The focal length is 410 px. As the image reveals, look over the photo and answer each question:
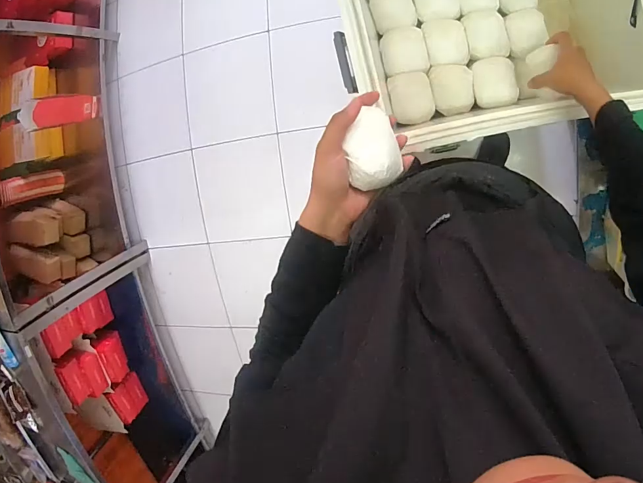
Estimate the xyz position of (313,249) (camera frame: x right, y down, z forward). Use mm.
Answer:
(-9, 8, 412)

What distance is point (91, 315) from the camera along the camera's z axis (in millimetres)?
1682

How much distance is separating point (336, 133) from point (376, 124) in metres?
0.045

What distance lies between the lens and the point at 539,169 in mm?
1284

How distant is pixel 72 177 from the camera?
1.776m

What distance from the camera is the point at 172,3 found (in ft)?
4.709

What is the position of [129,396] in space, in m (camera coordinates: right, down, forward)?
(-1.053, 0.782, 1.841)

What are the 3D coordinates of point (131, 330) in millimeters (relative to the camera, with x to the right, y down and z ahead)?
(-976, 430, 1839)

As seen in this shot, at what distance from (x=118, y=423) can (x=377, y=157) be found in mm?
2122

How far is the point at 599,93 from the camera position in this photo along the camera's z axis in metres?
0.401

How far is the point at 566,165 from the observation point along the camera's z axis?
1163mm

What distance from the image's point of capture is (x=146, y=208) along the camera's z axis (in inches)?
70.70

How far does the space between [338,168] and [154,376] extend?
75.37 inches

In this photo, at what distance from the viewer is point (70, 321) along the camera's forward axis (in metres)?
1.557

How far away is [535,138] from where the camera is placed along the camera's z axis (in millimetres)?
1258
